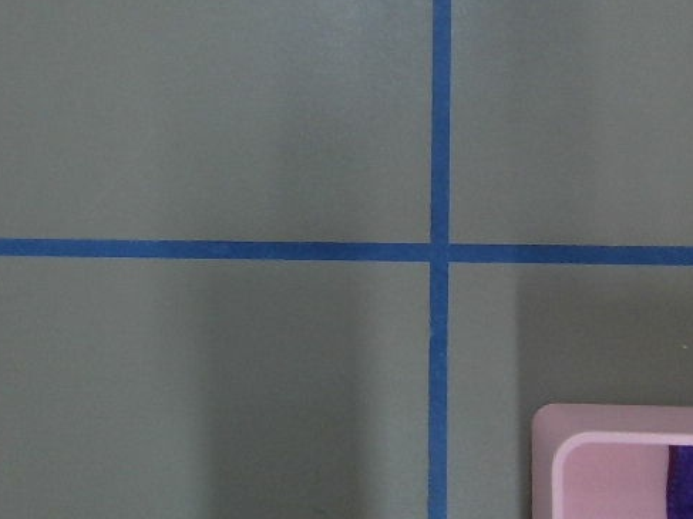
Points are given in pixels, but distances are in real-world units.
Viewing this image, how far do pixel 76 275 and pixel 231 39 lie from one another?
0.160m

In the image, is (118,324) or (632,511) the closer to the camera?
(632,511)

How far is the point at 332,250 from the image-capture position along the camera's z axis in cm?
36.1

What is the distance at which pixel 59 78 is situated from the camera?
381mm

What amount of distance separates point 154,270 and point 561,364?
0.228 metres

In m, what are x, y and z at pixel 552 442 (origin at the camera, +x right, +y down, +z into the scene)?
(0.083, 0.074, 0.265)

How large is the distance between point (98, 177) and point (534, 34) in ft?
0.838

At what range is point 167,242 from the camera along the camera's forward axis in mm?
372

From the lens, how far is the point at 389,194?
358mm

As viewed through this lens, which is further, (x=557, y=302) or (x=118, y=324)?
(x=118, y=324)

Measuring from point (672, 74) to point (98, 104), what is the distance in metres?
0.317

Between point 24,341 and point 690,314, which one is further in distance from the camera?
point 24,341

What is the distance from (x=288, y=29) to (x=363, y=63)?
4.7cm

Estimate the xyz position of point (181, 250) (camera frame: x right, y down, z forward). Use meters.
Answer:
(-0.092, -0.005, 0.371)

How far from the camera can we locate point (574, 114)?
1.140 ft

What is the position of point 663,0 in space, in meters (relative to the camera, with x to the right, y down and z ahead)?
(0.171, -0.139, 0.343)

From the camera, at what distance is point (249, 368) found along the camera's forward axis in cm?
36.5

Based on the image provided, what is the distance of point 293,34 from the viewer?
0.365 metres

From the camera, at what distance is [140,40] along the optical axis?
37.5 centimetres

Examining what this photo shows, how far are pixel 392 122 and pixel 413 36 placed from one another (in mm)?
50

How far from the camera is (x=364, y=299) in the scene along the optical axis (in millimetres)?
359
